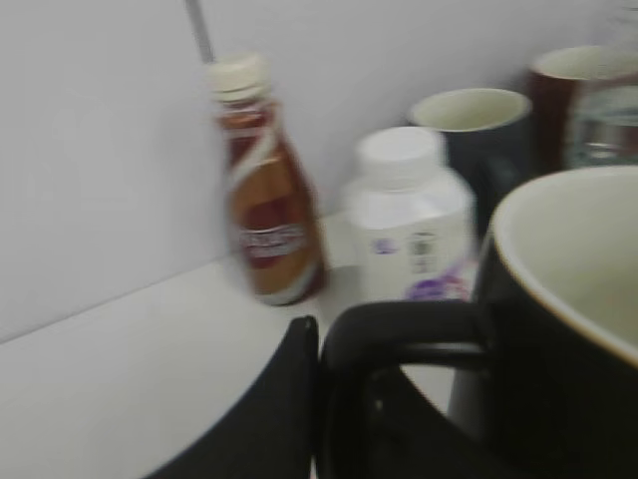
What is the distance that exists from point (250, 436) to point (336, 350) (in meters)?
0.022

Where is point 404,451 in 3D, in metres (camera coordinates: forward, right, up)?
(0.067, 0.011, -0.031)

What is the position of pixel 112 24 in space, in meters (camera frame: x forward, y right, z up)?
(0.303, -0.127, 0.121)

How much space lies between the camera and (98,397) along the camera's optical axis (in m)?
0.301

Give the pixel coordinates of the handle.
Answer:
[399,323]

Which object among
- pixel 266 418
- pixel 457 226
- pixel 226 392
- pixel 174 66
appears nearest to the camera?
pixel 266 418

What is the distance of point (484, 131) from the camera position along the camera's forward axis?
1.027ft

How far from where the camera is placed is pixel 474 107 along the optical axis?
1.211ft

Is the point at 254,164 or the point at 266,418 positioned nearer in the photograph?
the point at 266,418

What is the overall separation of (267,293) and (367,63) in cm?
19.3

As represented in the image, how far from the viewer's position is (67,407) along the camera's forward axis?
29.9 cm

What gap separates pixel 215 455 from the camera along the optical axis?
0.065 metres

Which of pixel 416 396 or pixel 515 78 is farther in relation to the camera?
pixel 515 78

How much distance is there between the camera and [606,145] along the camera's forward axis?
239 millimetres

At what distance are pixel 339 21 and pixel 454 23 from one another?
0.100 metres

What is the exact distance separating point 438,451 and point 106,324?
341mm

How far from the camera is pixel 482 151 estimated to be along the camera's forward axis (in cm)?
31.5

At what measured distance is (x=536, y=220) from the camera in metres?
0.106
